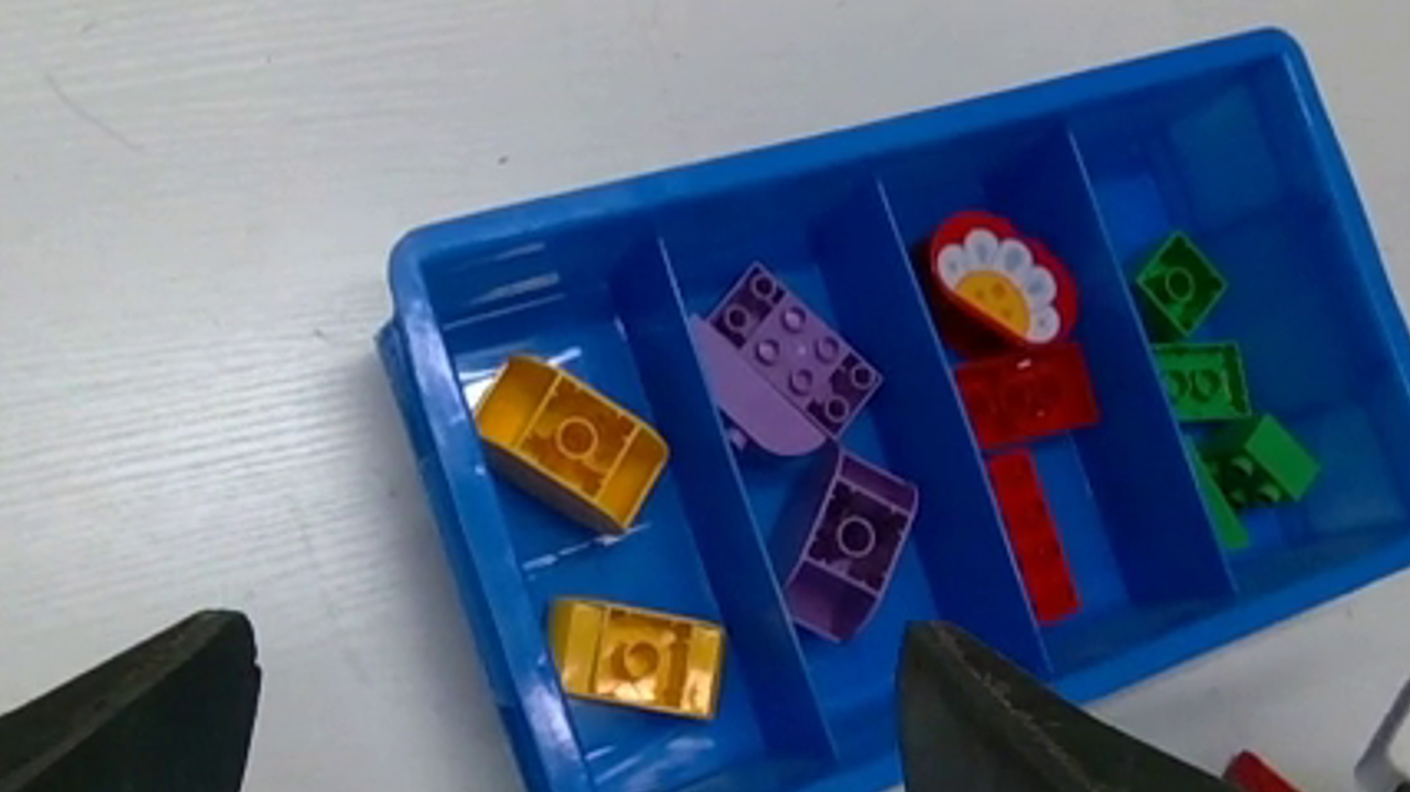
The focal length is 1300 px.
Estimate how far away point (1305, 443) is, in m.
0.509
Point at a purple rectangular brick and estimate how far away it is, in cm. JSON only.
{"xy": [843, 539], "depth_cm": 44.8}
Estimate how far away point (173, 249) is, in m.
0.437
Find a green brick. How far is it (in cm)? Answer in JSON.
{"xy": [1180, 288], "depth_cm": 51.6}
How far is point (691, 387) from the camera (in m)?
0.425
